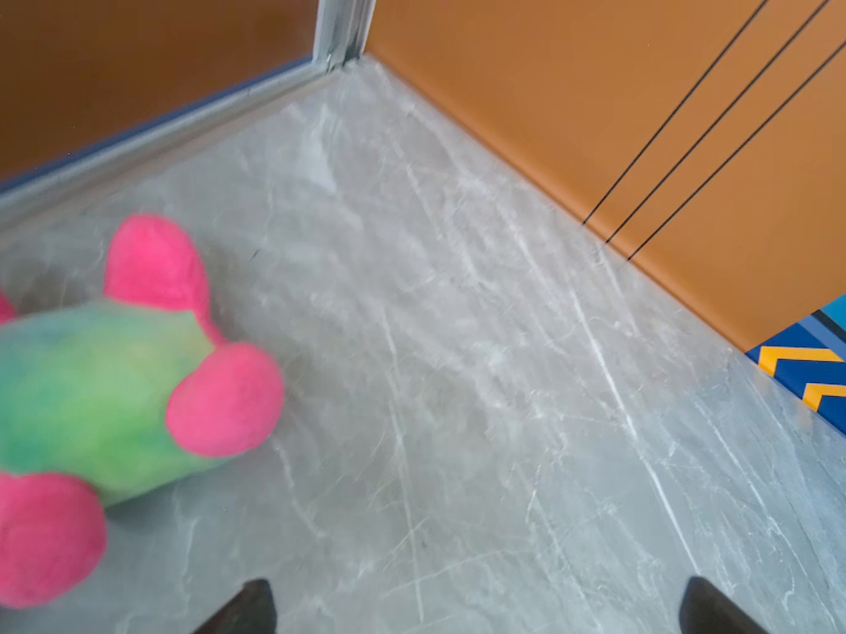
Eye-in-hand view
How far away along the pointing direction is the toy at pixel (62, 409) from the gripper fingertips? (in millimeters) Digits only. 57
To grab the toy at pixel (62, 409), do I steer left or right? left
